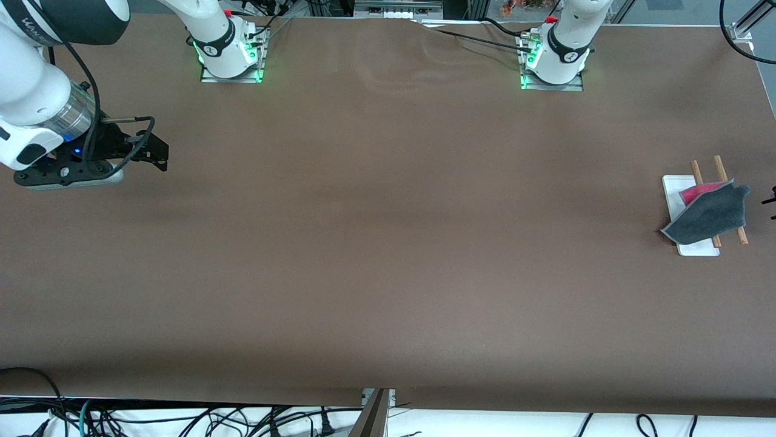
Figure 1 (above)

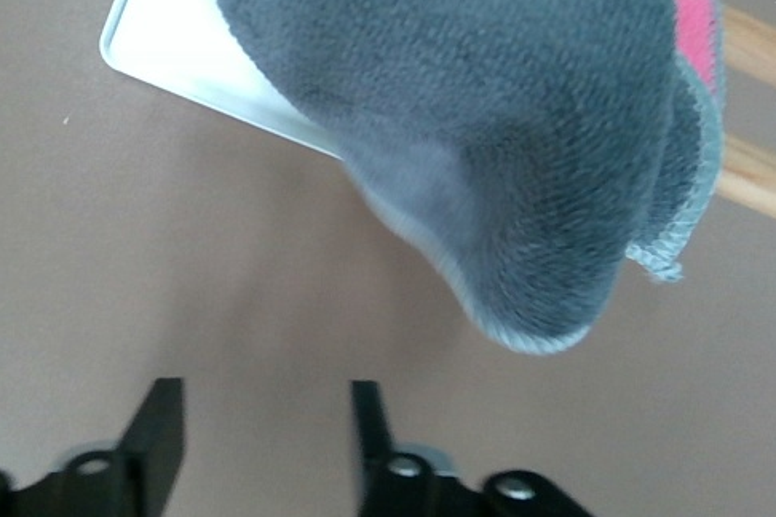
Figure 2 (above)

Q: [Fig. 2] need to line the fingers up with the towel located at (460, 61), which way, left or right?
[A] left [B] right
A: [B] right
